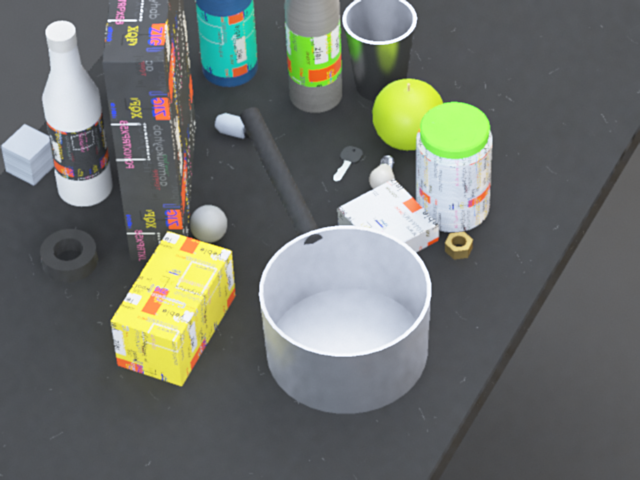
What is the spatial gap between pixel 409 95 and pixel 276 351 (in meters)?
0.371

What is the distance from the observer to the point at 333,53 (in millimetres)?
2412

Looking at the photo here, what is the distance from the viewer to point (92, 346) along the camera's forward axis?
7.378 feet

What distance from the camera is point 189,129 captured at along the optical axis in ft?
7.812

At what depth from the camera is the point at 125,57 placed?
2.112m

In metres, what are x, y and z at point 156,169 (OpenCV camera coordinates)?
(-0.166, -0.072, 2.220)

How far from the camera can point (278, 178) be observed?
2253 millimetres

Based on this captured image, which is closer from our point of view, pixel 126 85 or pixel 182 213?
pixel 126 85

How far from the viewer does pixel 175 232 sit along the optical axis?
2.291 meters

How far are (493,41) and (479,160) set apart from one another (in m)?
0.314

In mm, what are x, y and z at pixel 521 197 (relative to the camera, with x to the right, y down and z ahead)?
(219, -46, 2371)

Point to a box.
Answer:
(150, 118)

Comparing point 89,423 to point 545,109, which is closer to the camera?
point 89,423

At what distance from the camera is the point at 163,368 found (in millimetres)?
2200

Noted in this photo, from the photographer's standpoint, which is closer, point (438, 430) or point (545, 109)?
point (438, 430)

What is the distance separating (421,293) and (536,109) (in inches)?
13.86

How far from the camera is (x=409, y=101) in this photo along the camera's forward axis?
2.373 m

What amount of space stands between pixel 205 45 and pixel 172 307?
40.1 cm
